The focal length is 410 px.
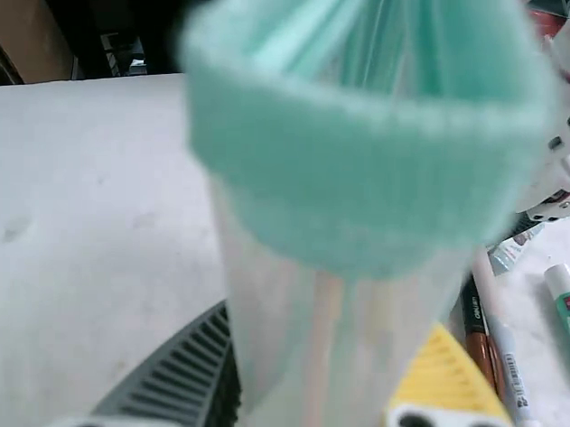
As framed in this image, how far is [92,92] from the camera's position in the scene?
428 mm

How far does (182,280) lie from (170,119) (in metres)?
0.19

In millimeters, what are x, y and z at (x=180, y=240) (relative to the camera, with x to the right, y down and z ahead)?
(-77, 20, 299)

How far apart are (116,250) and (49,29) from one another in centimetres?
123.3

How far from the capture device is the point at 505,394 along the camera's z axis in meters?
0.23

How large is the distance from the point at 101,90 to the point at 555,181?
1.359 feet

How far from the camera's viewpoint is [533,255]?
0.30m

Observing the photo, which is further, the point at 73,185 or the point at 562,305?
the point at 73,185

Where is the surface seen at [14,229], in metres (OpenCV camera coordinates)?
(-0.200, 0.012, 0.302)

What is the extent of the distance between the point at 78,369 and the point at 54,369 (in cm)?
1.3

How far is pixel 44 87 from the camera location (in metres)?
0.43

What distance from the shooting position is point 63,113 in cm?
40.2

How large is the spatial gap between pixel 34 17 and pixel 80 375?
1230 mm

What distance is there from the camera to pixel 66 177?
34.2 cm

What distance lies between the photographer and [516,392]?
8.92 inches

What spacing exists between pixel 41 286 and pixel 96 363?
0.239 feet

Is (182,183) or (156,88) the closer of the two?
(182,183)

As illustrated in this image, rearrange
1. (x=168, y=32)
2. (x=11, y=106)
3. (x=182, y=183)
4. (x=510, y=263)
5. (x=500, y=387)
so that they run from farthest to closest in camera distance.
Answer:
(x=168, y=32) > (x=11, y=106) > (x=182, y=183) > (x=510, y=263) > (x=500, y=387)

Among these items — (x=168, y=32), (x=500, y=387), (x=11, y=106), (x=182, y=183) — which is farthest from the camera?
(x=168, y=32)

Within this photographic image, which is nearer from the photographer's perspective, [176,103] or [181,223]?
[181,223]

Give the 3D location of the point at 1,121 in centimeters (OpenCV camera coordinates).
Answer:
(-27.1, -8.8, 39.0)

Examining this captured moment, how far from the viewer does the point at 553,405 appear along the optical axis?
0.23 m

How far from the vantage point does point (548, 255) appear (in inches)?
11.65
